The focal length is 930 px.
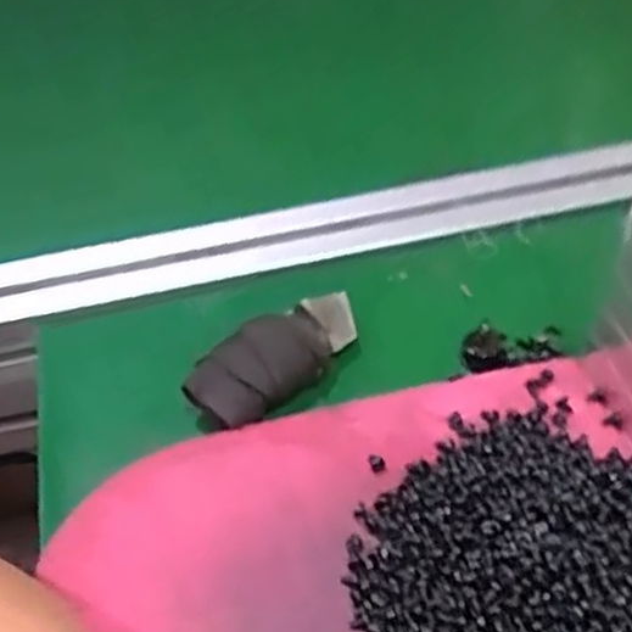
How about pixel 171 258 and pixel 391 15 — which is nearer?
pixel 171 258

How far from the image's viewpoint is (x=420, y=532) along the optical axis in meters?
0.282

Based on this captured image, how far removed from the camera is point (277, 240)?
419 millimetres

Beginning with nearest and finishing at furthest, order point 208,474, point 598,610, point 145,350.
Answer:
point 598,610
point 208,474
point 145,350

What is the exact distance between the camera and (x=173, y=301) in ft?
1.285

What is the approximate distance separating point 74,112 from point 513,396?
98.7 centimetres

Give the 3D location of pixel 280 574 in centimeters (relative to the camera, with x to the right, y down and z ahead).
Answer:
(-1.1, 8.0, 28.5)

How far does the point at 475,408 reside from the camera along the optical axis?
0.322 metres

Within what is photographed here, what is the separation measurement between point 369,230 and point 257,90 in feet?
2.600

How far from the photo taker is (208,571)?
0.937 ft

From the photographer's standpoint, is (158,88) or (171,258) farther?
(158,88)

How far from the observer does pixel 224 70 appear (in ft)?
3.725

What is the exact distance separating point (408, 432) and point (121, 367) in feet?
0.420

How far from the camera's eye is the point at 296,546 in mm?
292

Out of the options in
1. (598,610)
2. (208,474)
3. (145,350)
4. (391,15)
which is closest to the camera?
(598,610)

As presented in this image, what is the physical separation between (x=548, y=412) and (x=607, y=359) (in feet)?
0.113

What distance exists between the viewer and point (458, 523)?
28.0 cm

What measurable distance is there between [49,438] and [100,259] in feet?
0.292

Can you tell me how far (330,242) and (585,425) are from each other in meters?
0.147

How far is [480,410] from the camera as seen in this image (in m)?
0.321

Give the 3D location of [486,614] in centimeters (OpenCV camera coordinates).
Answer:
(4.7, 8.2, 25.4)

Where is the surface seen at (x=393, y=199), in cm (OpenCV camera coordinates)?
(3.5, -5.3, 43.1)
